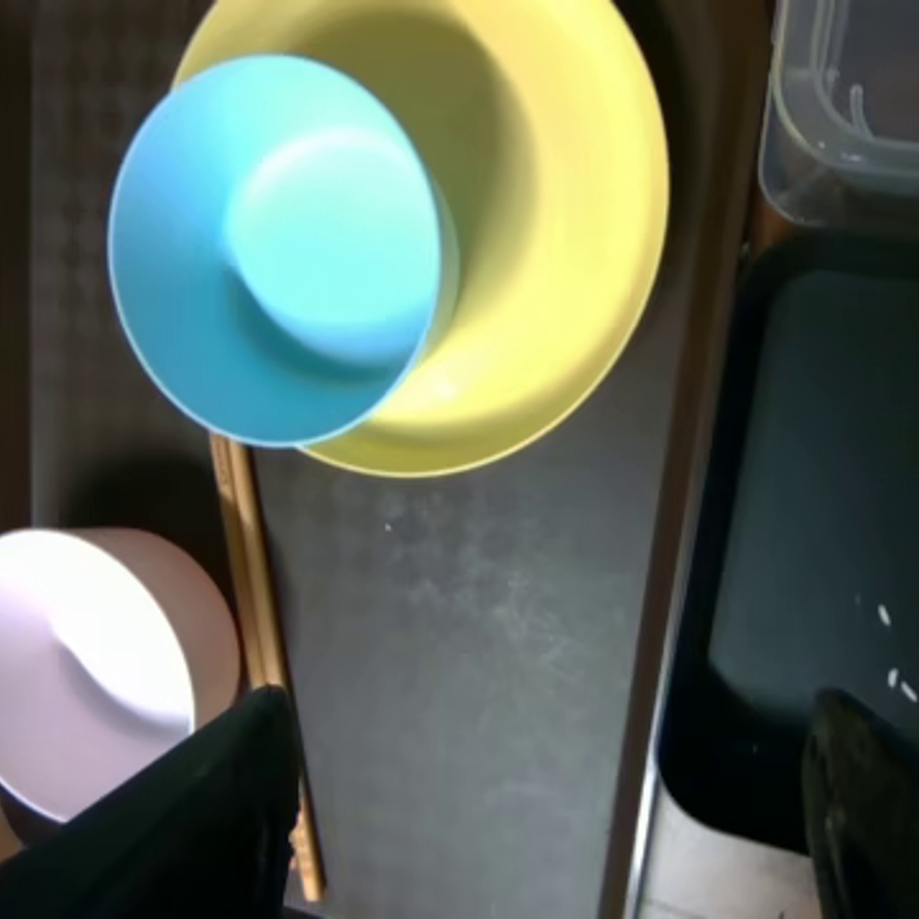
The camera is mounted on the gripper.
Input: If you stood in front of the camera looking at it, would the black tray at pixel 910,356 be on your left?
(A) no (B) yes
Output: (B)
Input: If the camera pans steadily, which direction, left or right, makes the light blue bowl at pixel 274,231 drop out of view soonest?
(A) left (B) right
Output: (B)
